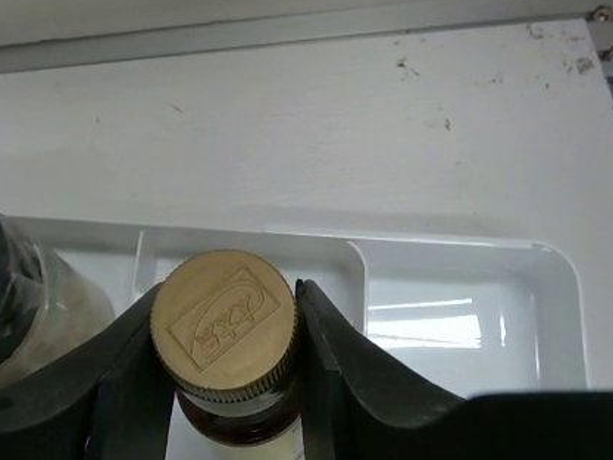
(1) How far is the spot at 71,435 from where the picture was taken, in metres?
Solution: 0.065
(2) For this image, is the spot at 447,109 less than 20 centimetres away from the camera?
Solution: no
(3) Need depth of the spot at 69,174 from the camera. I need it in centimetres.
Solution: 30.9
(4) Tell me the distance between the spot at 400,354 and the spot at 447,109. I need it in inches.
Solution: 5.5
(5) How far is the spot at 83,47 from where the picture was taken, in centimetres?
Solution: 34.5
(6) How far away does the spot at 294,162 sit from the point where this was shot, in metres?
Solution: 0.314
